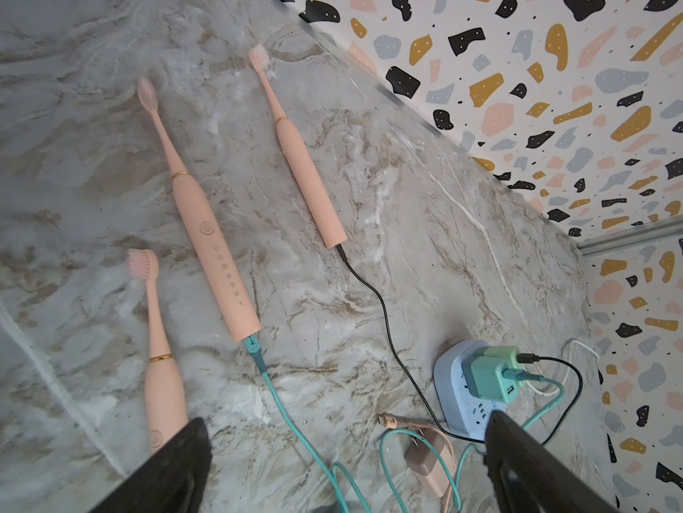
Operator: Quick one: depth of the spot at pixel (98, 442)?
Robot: Relative to the camera, the spot at pixel (98, 442) sits at a depth of 18.5 cm.
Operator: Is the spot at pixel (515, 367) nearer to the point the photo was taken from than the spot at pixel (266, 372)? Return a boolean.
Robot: False
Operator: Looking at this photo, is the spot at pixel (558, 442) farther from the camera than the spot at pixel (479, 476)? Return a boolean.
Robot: True
